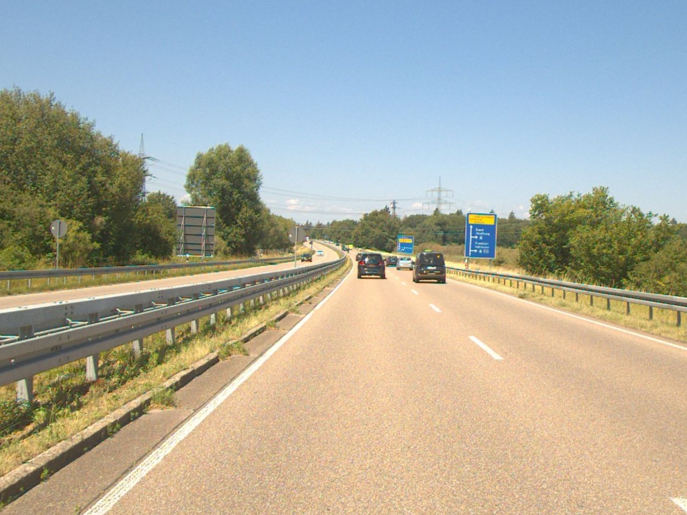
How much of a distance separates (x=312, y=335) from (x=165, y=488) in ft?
37.7

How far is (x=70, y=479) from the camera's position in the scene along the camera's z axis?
608 cm

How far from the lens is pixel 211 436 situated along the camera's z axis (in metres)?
7.65

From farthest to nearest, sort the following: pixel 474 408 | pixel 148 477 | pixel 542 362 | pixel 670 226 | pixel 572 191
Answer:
pixel 572 191
pixel 670 226
pixel 542 362
pixel 474 408
pixel 148 477

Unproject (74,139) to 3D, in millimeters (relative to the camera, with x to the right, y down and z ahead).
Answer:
(-16051, -6755, 53621)

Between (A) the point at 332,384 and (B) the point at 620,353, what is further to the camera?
(B) the point at 620,353

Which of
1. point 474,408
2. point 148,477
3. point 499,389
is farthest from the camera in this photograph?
point 499,389

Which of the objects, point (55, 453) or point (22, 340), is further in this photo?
point (22, 340)

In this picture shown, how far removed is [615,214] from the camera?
142 feet

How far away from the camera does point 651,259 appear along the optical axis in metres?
40.0

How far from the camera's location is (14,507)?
17.9 ft

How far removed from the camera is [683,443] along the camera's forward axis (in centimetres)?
732

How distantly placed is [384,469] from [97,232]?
158 ft

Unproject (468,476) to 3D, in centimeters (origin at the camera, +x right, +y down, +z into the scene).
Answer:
(89, 148, 622)

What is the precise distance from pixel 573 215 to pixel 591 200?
154 cm

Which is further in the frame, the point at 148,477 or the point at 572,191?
the point at 572,191

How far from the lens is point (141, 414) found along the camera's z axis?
8.54 m

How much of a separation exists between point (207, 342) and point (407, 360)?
10.1ft

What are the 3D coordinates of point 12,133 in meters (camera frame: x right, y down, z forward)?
(-18.53, -6.62, 50.55)

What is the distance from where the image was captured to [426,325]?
19.9m

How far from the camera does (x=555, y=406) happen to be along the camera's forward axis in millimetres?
9228

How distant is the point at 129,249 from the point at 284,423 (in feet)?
168

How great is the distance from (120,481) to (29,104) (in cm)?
5180
